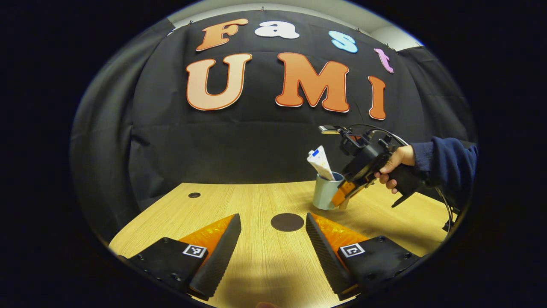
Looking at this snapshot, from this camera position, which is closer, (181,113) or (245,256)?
(245,256)

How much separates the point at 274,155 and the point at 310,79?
1.362 feet

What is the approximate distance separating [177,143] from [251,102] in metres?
0.408

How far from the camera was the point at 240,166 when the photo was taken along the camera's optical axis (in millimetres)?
589

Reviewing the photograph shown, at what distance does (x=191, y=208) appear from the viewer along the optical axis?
15.75 inches

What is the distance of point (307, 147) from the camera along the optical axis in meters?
0.575

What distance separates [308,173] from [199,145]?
1.698 ft

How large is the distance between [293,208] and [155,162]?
0.739m

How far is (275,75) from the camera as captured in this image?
1.561 feet

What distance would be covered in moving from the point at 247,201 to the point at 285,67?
642mm

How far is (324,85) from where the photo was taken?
493mm

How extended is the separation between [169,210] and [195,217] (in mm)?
129

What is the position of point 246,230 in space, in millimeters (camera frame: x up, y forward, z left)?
(-233, 324, 73)

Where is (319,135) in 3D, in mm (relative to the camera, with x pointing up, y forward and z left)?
(103, 560, -198)

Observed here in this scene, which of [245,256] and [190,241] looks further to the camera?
[245,256]

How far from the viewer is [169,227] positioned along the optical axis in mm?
272

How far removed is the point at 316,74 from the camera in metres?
0.476

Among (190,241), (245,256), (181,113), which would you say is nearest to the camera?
(190,241)

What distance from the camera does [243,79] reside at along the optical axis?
47.4 cm

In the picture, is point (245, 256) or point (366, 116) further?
point (366, 116)

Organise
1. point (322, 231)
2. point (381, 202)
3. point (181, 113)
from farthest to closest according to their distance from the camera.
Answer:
point (181, 113) > point (381, 202) > point (322, 231)

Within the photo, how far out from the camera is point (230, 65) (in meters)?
0.447

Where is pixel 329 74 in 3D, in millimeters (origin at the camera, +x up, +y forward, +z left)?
(423, 477, -256)
